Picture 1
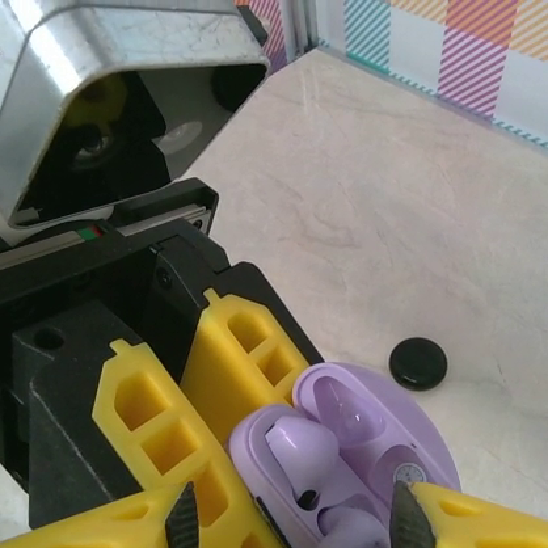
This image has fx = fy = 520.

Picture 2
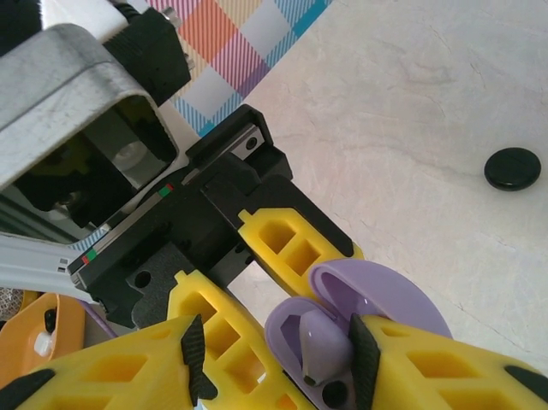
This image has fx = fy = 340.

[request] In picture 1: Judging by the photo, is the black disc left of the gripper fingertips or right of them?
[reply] right
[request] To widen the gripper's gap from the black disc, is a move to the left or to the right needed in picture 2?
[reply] left
